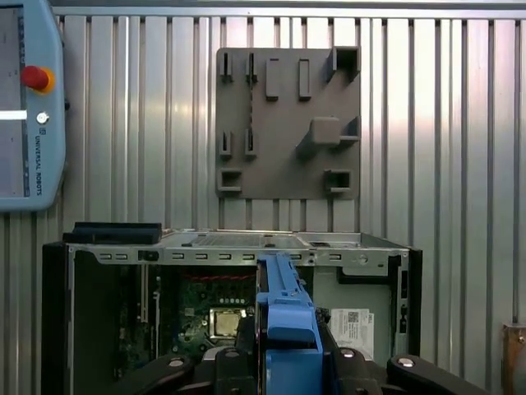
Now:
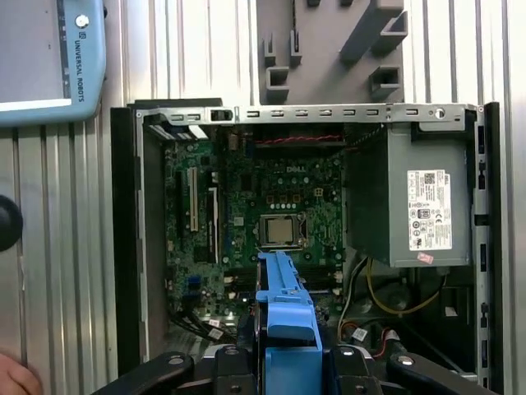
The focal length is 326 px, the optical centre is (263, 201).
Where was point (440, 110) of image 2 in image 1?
[364, 256]
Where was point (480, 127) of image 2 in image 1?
[404, 272]
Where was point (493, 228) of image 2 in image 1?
hidden
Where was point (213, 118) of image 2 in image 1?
[139, 259]
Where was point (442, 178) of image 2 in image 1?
[366, 318]
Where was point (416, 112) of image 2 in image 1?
[339, 257]
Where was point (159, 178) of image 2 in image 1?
[110, 273]
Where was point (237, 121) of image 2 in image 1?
[161, 262]
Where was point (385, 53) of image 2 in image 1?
[341, 150]
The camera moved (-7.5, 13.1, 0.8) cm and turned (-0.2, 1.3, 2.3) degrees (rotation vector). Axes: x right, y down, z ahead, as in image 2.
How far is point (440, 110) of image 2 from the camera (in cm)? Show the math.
In image 1: (364, 256)
Lens distortion: small
Without the rotation = (364, 256) rotated by (0.2, -1.3, -2.3) degrees = (358, 251)
Disparity in y = 251 - 110 = 141 px
Pixels from centre = 251 - 201 = 50 px
Depth = (focal length * move down - pixels from centre * move ahead) / disparity = (326 * 13.1 - 50 * 0.8) / 141 = (4270.6 - 40) / 141 = 4230.6 / 141 = 30.0 cm
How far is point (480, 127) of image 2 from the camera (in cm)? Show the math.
In image 1: (404, 272)
Lens distortion: small
Without the rotation = (404, 272) rotated by (0.2, -1.3, -2.3) degrees = (398, 265)
Disparity in y = 265 - 127 = 138 px
Pixels from centre = 265 - 201 = 64 px
Depth = (focal length * move down - pixels from centre * move ahead) / disparity = (326 * 13.1 - 64 * 0.8) / 138 = (4270.6 - 51.2) / 138 = 4219.4 / 138 = 30.6 cm
